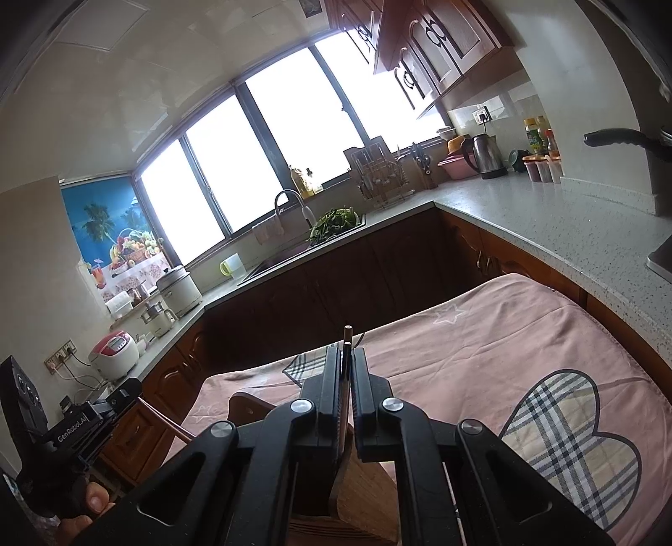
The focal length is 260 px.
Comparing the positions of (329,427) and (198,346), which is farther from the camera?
(198,346)

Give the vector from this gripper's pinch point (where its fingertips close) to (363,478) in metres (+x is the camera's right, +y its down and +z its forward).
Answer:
(0.014, 0.097, 0.016)

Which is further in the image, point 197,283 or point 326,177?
point 197,283

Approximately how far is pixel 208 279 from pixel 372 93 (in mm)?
1986

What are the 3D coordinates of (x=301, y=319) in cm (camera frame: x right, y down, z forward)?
(-22.1, 17.1, 140.4)

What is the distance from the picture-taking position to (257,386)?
50.2cm

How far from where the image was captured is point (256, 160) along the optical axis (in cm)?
177.4

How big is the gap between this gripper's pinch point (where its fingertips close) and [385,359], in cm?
30.1

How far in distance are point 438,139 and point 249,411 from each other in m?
1.944

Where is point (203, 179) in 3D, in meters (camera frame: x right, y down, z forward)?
(-1.175, -0.917, 1.830)

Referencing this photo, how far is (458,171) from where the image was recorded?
50.61 inches

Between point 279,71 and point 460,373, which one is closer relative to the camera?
point 460,373

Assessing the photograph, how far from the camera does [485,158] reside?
992 millimetres

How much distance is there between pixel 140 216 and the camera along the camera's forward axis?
1.799 meters

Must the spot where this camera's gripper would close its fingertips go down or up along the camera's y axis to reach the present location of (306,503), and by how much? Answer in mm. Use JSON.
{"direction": "down", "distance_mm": 118}

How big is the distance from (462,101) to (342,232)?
1.124m

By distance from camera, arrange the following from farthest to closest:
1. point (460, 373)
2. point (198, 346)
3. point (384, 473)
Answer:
point (198, 346) > point (460, 373) > point (384, 473)

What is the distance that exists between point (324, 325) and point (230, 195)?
135.9 centimetres

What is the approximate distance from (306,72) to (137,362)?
2252 millimetres

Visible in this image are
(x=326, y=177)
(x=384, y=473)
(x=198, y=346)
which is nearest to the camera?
(x=384, y=473)

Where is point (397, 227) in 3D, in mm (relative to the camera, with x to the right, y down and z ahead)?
(256, -282, 1157)

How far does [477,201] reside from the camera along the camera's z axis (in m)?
0.774

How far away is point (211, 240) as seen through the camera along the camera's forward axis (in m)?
2.047

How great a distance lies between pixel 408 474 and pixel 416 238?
1.201m

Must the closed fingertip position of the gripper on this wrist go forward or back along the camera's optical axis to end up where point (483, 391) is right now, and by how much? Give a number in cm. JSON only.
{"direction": "forward", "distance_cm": 13.5}

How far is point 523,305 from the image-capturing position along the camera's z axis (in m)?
0.340

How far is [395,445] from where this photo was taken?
66 mm
